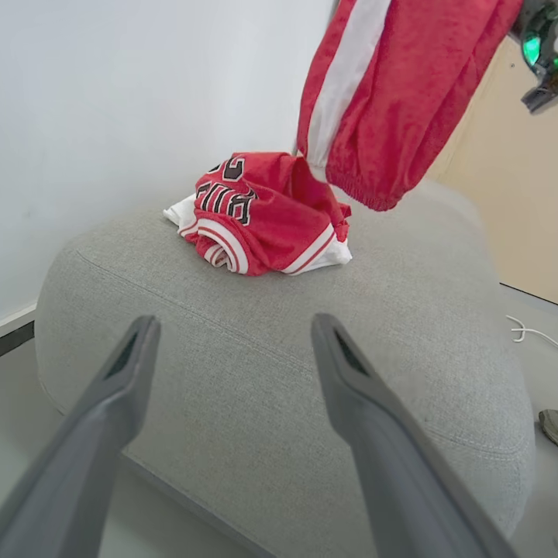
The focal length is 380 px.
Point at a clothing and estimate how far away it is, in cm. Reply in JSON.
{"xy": [262, 215], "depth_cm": 38.0}
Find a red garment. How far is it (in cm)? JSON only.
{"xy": [407, 49], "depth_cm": 24.6}
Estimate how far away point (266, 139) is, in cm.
129.8
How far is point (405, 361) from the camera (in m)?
0.341
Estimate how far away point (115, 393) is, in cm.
7.9
